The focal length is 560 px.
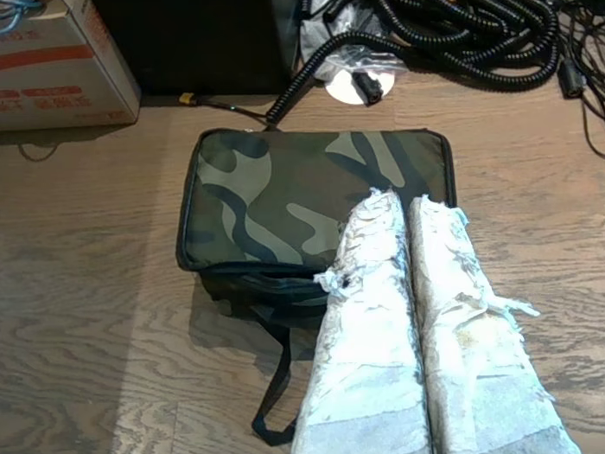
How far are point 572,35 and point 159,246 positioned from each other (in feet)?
2.500

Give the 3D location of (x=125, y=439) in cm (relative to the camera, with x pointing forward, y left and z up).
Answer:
(72.1, 22.2, -27.0)

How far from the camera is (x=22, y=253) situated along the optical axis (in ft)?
2.891

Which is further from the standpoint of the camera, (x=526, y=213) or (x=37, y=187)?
(x=37, y=187)

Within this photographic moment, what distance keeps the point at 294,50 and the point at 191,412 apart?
1.898ft

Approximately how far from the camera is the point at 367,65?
0.940 m

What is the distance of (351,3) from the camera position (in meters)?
0.959

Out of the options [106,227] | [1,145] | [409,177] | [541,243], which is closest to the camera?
[409,177]

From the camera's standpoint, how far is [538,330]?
70.5cm

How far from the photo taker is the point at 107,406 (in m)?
0.746

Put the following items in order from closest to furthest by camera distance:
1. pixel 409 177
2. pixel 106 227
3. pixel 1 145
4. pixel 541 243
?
pixel 409 177
pixel 541 243
pixel 106 227
pixel 1 145

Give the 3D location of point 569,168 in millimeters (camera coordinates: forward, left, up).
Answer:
(813, -405, 89)

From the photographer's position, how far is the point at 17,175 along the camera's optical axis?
95.6 cm

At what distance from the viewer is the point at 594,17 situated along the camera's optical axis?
3.087 feet

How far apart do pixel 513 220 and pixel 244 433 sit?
1.552ft

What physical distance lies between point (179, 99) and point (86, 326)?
15.91 inches

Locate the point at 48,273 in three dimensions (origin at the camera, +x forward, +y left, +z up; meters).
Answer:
(0.857, 0.370, -0.070)

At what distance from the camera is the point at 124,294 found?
2.694 ft

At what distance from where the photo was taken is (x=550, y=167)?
2.689ft

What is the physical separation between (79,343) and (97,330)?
0.029 metres

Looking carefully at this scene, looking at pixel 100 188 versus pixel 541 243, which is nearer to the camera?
pixel 541 243

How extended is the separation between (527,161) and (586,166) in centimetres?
8.7

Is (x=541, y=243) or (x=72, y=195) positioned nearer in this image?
(x=541, y=243)
